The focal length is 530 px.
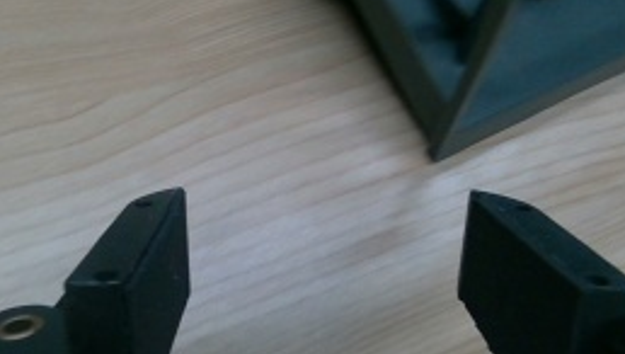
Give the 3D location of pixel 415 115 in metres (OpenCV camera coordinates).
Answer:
(0.032, -0.019, 0.168)

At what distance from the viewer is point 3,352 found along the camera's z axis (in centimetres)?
5.7

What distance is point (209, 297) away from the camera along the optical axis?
0.419ft

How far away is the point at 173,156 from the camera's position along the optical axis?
148 millimetres

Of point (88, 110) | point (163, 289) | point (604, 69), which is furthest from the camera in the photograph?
point (604, 69)

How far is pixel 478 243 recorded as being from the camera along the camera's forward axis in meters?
0.097

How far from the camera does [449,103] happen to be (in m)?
0.144

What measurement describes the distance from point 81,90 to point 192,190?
0.162 feet

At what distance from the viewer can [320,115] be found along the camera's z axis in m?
0.163

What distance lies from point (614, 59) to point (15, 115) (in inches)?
7.37

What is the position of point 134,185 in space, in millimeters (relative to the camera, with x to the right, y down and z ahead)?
(-49, 2, 141)

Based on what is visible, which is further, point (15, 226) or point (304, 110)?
point (304, 110)

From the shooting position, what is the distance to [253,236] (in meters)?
0.138

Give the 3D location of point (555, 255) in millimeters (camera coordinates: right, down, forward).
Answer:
(35, 12, 78)

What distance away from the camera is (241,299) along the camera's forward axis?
12.8cm

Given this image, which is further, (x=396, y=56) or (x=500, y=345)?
(x=396, y=56)

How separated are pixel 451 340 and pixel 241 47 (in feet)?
0.363

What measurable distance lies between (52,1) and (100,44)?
0.028 metres

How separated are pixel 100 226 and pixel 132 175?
0.056 ft

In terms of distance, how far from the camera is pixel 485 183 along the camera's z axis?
157mm

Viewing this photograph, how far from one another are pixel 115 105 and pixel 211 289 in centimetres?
6.6

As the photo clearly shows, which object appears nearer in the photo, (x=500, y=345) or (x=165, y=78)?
(x=500, y=345)

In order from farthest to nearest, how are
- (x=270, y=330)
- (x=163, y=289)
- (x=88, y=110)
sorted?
(x=88, y=110) > (x=270, y=330) > (x=163, y=289)
